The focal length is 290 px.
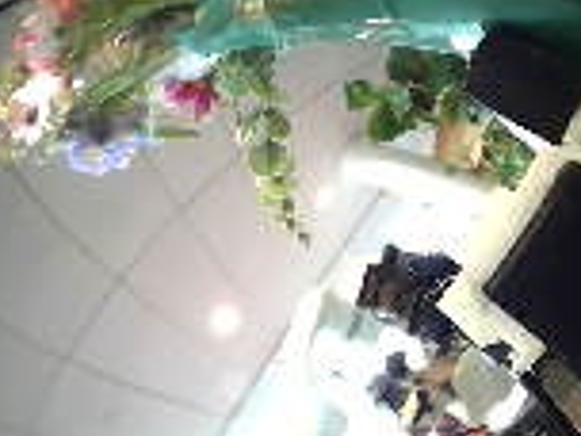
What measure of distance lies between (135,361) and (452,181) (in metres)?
3.176

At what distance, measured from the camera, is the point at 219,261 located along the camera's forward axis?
2284 millimetres

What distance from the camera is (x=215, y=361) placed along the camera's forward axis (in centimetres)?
246.4

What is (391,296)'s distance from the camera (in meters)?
0.260

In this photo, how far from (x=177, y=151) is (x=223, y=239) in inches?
30.17

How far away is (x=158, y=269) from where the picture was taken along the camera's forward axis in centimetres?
186.2

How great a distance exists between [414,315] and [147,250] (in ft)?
6.044

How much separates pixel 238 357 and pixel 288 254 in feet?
3.825

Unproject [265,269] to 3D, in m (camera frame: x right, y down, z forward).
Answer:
(-0.245, 0.477, 2.751)

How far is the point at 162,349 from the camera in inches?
78.12

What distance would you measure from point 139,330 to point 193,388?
2.919 ft

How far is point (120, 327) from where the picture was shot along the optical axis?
1.687 metres

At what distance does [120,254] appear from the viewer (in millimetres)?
1626

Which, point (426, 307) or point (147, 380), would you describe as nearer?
point (426, 307)

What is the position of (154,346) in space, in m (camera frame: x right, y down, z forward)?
(-1.027, 0.854, 1.923)

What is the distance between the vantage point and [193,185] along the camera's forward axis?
192.4cm

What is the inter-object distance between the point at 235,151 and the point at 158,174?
588 mm

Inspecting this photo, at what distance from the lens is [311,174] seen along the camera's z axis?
2901mm

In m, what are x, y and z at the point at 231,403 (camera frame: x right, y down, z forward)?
(-0.749, 1.940, 2.759)
